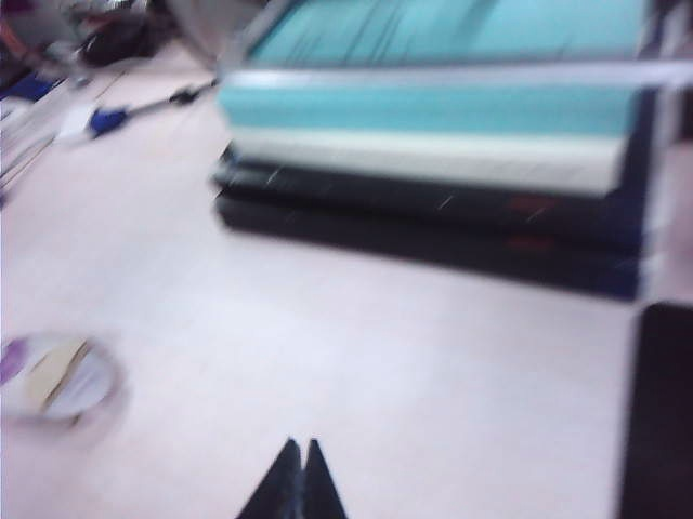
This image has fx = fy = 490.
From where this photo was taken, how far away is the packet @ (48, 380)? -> 0.301m
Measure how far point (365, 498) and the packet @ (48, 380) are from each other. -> 0.206m
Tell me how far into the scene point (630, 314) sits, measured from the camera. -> 0.259m
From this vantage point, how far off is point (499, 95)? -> 0.253m
